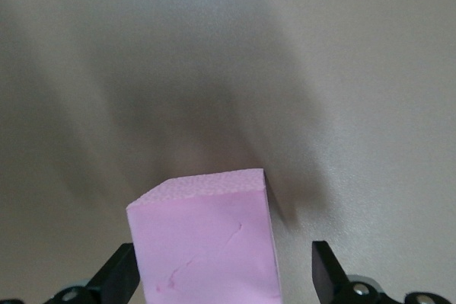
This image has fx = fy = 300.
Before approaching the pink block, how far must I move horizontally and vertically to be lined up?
8 millimeters left, 24 millimeters up
